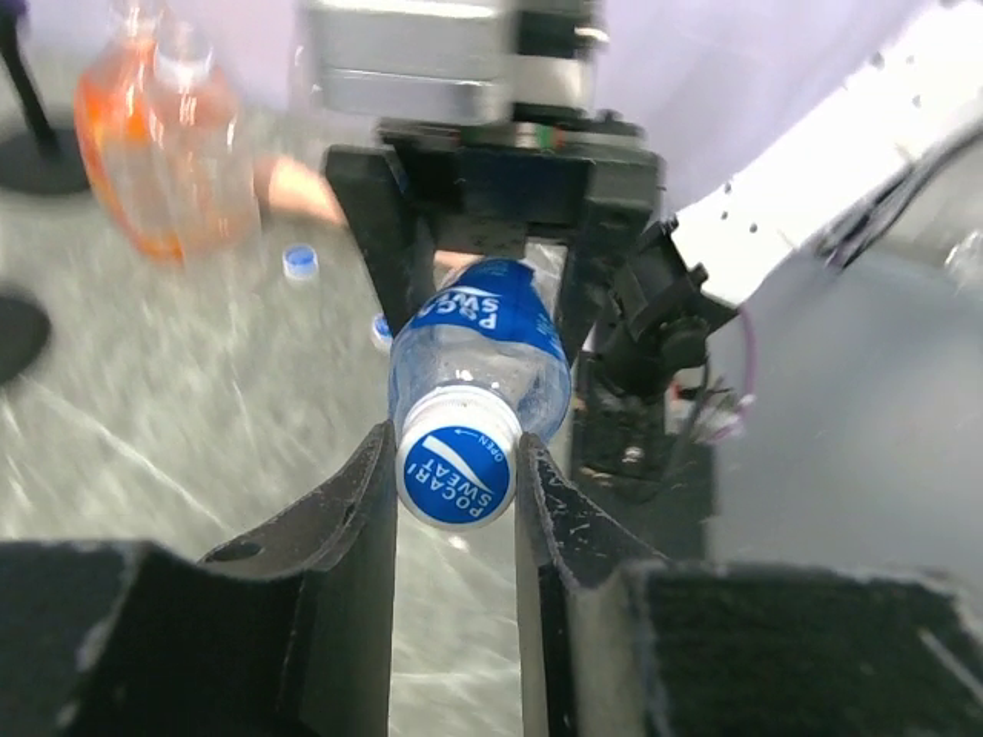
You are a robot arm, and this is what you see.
Q: A gripper heading camera-left to come level with the bottle cap at x=298, y=257 halts here. Which error is this, overshot or stopped short?
A: overshot
B: stopped short
A: B
Q: Along the camera's left-right direction, which way would the bottle cap at x=298, y=257 have to move to get farther from the blue-labelled bottle at x=479, y=372: left or right?
A: right
B: left
A: B
Q: If the bottle cap at x=298, y=257 gets picked up only if it is not closer to the camera than the white cap at x=458, y=444, does the bottle cap at x=298, y=257 get picked up?
A: yes
B: no
A: A
